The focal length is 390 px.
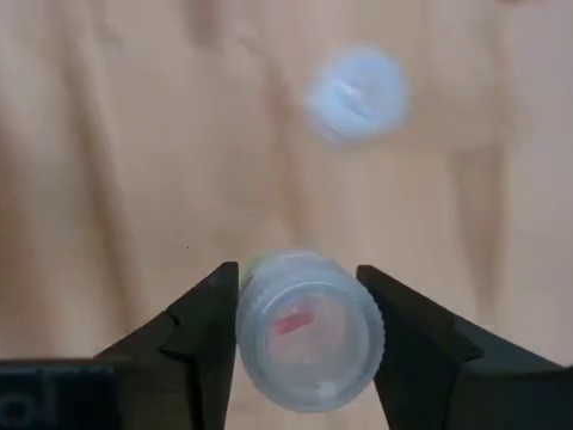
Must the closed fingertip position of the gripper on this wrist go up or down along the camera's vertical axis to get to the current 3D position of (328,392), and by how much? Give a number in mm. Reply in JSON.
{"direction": "down", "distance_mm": 21}

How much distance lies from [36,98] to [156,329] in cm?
18.5

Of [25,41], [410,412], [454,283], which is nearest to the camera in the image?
[410,412]

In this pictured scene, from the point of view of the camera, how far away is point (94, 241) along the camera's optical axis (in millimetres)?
203

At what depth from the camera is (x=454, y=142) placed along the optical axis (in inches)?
8.84

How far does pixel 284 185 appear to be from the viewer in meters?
0.21

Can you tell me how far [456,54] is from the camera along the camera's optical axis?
0.722 feet

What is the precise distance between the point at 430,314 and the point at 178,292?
0.16 metres

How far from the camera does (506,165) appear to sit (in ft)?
0.75

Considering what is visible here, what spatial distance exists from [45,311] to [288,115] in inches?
6.68

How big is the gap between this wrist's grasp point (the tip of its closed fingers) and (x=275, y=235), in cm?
10.7

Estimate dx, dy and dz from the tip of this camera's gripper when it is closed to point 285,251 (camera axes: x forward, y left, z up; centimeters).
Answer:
(10.8, 0.5, -0.1)

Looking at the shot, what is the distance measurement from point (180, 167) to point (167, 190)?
0.56 inches

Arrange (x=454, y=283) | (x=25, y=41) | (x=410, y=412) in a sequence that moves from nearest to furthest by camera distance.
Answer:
1. (x=410, y=412)
2. (x=25, y=41)
3. (x=454, y=283)

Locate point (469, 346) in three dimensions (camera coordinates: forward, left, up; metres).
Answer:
(0.064, -0.030, -0.022)

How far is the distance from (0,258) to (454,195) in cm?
25.3

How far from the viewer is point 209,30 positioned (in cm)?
20.2

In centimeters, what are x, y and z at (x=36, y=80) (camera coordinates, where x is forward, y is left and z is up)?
(19.3, 13.0, 7.0)

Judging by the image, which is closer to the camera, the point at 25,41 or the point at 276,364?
the point at 276,364

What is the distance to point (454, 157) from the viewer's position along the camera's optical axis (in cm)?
22.5

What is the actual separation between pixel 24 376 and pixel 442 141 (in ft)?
0.75

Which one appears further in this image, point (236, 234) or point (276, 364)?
point (236, 234)

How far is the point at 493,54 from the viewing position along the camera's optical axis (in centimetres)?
22.3

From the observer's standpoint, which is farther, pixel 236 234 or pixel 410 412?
pixel 236 234

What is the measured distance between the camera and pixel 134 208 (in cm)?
20.5

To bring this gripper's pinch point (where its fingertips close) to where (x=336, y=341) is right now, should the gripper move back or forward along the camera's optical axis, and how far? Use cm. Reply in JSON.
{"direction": "back", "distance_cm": 2.1}

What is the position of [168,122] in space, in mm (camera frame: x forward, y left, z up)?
(204, 63, 49)
